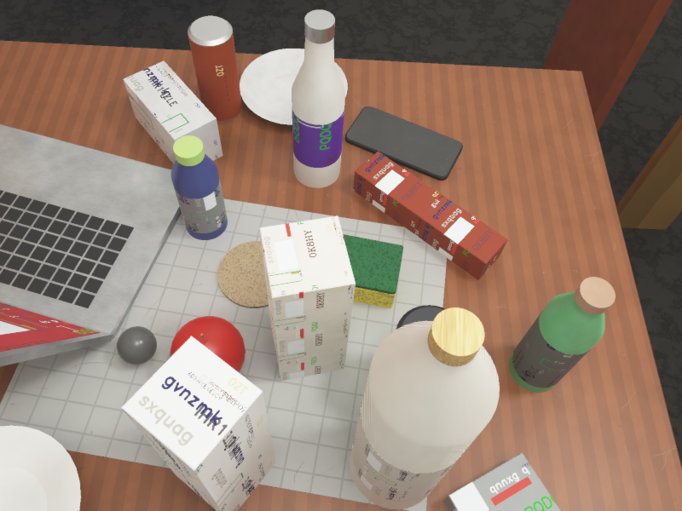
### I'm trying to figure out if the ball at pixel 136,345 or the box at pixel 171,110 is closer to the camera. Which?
the ball

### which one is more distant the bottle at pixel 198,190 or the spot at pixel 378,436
the bottle at pixel 198,190

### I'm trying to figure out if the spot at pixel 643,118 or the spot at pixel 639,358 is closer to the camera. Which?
the spot at pixel 639,358

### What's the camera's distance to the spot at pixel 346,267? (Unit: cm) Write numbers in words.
fifty-one centimetres

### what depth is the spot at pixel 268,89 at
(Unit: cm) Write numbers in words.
eighty-eight centimetres

